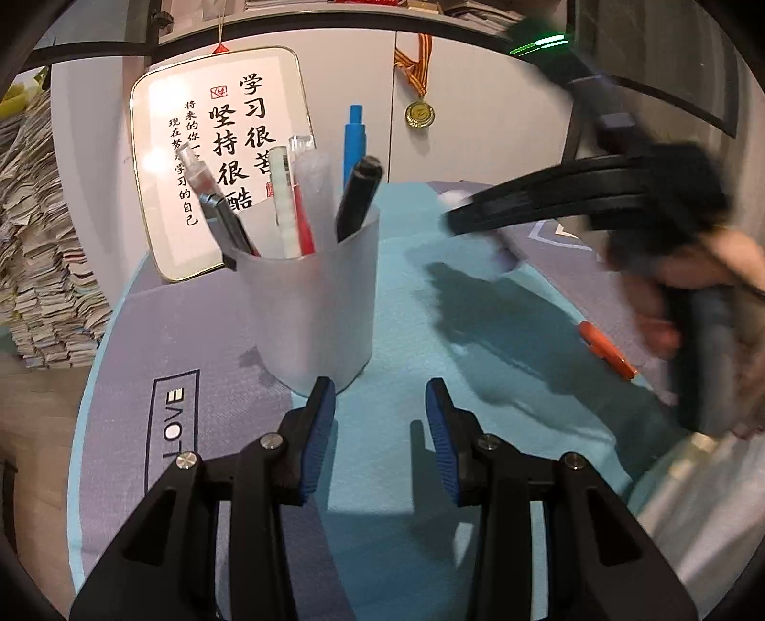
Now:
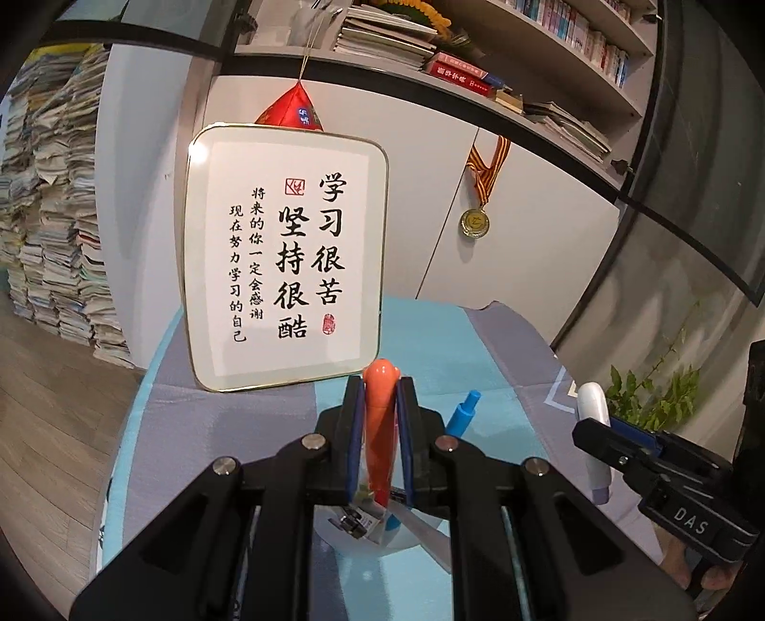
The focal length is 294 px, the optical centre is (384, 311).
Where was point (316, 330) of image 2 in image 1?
[261, 197]
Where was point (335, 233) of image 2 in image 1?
[260, 115]
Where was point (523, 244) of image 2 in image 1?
[478, 126]
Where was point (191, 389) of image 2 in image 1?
[157, 287]
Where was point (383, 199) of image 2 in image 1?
[299, 82]
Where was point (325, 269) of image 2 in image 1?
[258, 144]
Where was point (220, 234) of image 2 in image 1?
[163, 142]
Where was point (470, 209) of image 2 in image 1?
[411, 104]
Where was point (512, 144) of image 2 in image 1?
[434, 38]
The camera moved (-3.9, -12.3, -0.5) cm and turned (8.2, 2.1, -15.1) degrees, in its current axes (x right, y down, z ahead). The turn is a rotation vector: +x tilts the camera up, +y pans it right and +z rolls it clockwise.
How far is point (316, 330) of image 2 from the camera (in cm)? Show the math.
Same point in image 1: (261, 197)
Lens distortion: too large to triangulate
Depth by eye: about 27.5 cm
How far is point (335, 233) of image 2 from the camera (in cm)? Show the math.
Same point in image 1: (260, 115)
Lens distortion: too large to triangulate
Depth by eye: about 26.3 cm
